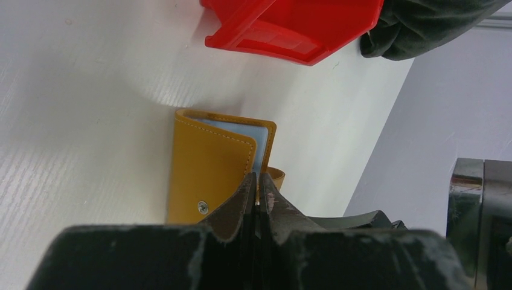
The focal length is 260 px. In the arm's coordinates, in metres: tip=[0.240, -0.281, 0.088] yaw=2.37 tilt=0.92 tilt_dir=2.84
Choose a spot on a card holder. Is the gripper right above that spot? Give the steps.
Card holder: pixel (221, 142)
Spot straight below the gripper: (224, 161)
Error right in the image ≈ 0.001 m
Error up in the image ≈ 0.013 m
Image right, in the arm's axes = (cos(yaw), sin(yaw)) = (cos(2.37), sin(2.37)) = (-0.717, 0.697)
Image up, in the arm's axes = (-sin(yaw), cos(yaw)) = (-0.697, -0.717)
Move = error right × image right + error up × image up = 0.001 × (-0.717, 0.697) + 0.013 × (-0.697, -0.717) = (-0.010, -0.009) m
Target = tip + move = (0.240, -0.281) + (-0.010, -0.009) = (0.230, -0.290) m
Length of the move = √((-0.010)² + (-0.009)²) = 0.013 m
Lined up (within 0.02 m)? 0.013 < 0.02, so yes
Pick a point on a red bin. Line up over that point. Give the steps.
Red bin: pixel (294, 37)
Spot straight below the gripper: (224, 161)
Error right in the image ≈ 0.079 m
Error up in the image ≈ 0.065 m
Image right, in the arm's axes = (cos(yaw), sin(yaw)) = (cos(2.37), sin(2.37)) = (-0.717, 0.697)
Image up, in the arm's axes = (-sin(yaw), cos(yaw)) = (-0.697, -0.717)
Move = error right × image right + error up × image up = 0.079 × (-0.717, 0.697) + 0.065 × (-0.697, -0.717) = (-0.102, 0.008) m
Target = tip + move = (0.240, -0.281) + (-0.102, 0.008) = (0.138, -0.273) m
Length of the move = √((-0.102)² + 0.008²) = 0.102 m
Lined up already (within 0.02 m)? 0.102 ≥ 0.02, so no
